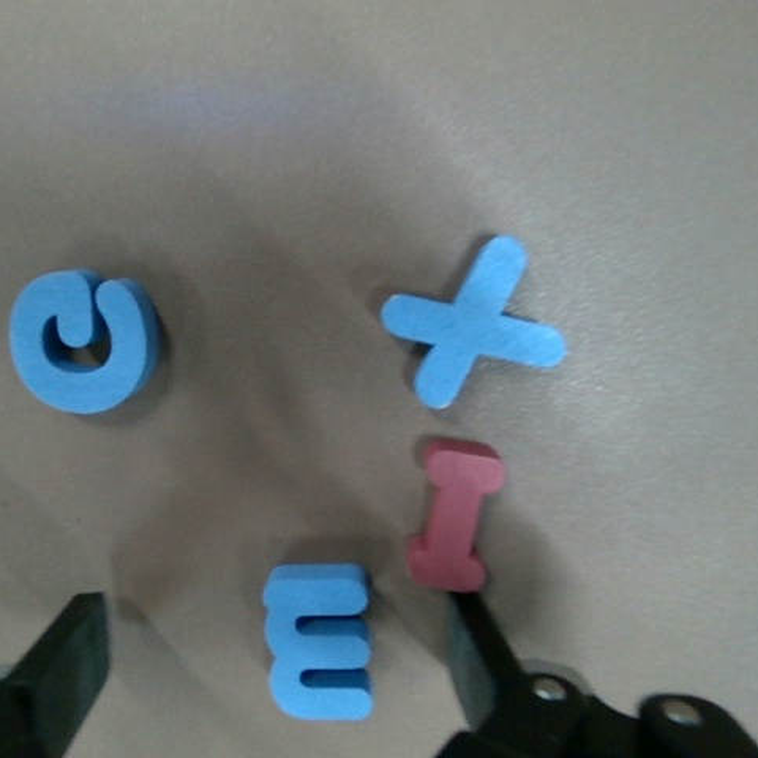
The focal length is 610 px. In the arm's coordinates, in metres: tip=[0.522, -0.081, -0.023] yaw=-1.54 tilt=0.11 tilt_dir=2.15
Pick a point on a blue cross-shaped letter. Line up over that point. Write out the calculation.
Blue cross-shaped letter: at (469, 327)
Spot straight below the gripper: (277, 603)
Offset right in the image ≈ 0.045 m
Offset up in the image ≈ 0.076 m
Image right, in the arm's axes = (cos(yaw), sin(yaw)) = (cos(-1.54), sin(-1.54)) = (0.031, -1.000)
Image up, in the arm's axes = (-sin(yaw), cos(yaw)) = (1.000, 0.031)
Move = offset right * image right + offset up * image up = 0.045 * (0.031, -1.000) + 0.076 * (1.000, 0.031) = (0.077, -0.043) m
New position = tip + move = (0.522, -0.081) + (0.077, -0.043) = (0.599, -0.124) m
Length of the move = sqrt(0.077^2 + (-0.043)^2) = 0.088 m
Lined up before the move (within 0.02 m)? 0.088 >= 0.02, so no
